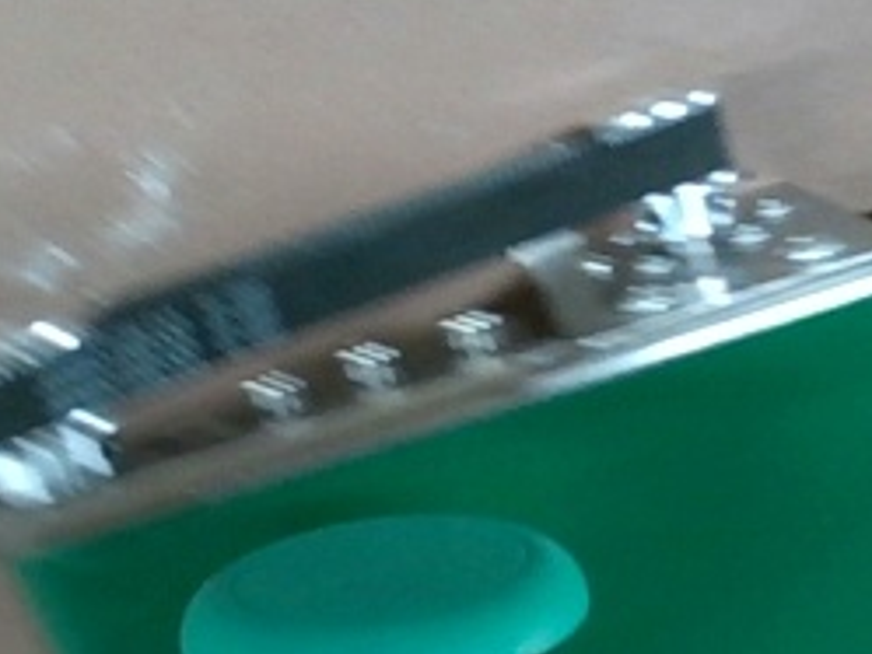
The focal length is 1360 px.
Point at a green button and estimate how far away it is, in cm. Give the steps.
Position in the image: (372, 627)
Edge pixels: (183, 631), (572, 631)
Apparent size = 572 - 183 = 389 px
Real size ~ 3.7 cm
Depth = focal length * real size / apparent size = 1360 * 3.7 / 389 = 12.9 cm
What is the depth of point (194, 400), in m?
0.192
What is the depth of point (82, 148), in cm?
23.4
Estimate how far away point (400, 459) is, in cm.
18.8
